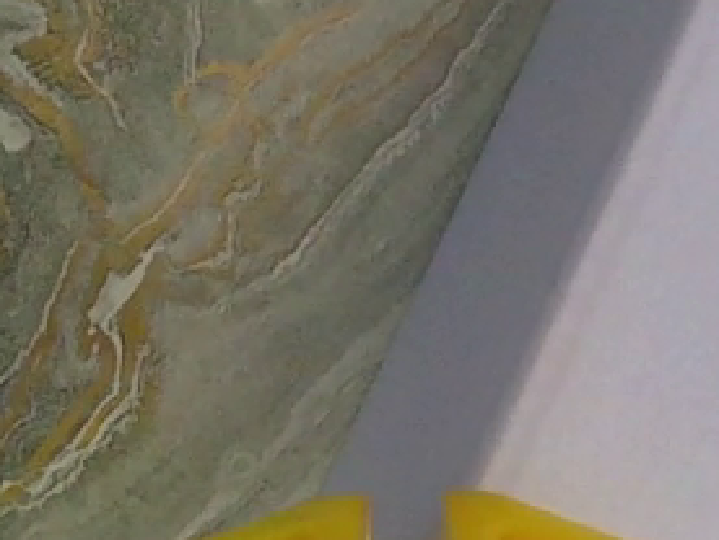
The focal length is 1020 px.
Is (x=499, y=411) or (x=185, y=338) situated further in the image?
(x=185, y=338)

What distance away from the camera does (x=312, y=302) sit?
0.424ft

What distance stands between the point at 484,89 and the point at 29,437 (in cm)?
7.0

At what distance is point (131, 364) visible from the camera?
121 millimetres

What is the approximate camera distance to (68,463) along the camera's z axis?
0.121m

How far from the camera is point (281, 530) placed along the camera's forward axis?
84 millimetres

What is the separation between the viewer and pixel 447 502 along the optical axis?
8.8 cm

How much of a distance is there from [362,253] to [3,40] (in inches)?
1.96

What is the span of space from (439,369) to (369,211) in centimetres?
2.5

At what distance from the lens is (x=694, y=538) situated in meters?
0.104

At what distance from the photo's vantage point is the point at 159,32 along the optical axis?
114 millimetres

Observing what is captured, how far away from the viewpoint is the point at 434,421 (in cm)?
11.0

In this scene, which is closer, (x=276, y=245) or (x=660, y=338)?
(x=660, y=338)

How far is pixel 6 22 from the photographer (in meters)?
0.108

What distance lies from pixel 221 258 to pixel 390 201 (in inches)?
0.91

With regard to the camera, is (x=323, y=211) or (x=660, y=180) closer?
(x=660, y=180)

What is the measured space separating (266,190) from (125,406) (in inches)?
1.19

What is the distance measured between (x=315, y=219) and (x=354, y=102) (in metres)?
0.015

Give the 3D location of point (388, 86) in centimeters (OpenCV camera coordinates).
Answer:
(0.4, -2.3, 12.7)

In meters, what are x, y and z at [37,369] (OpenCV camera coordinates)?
(-0.036, 0.011, 0.117)

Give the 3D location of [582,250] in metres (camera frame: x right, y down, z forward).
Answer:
(0.021, -0.002, 0.097)
